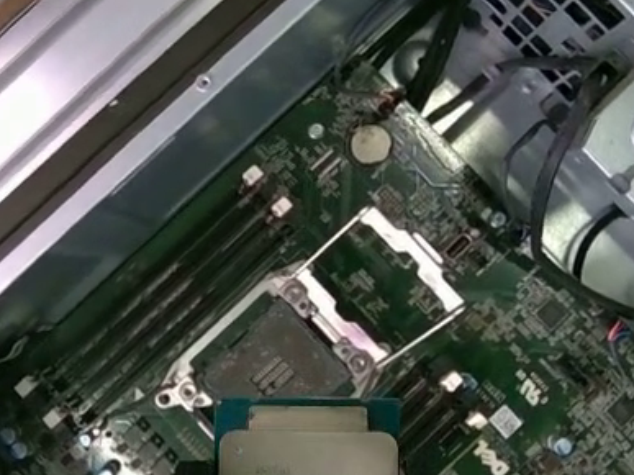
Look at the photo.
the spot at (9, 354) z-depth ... 11 inches
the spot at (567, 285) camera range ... 13 inches
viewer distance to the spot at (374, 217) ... 11 inches
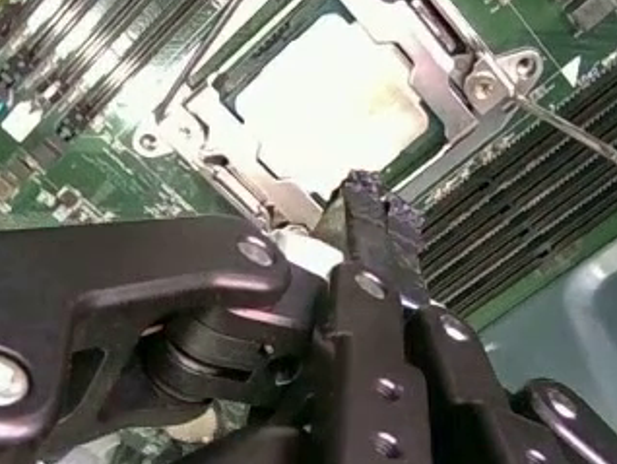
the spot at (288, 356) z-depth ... 4 inches
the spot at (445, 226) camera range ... 9 inches
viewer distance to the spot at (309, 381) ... 4 inches
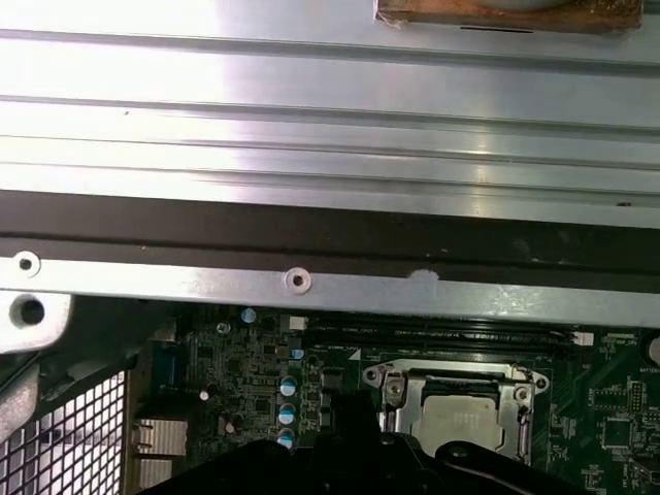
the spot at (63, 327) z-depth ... 3 inches
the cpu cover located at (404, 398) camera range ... 9 inches
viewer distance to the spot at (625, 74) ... 10 inches
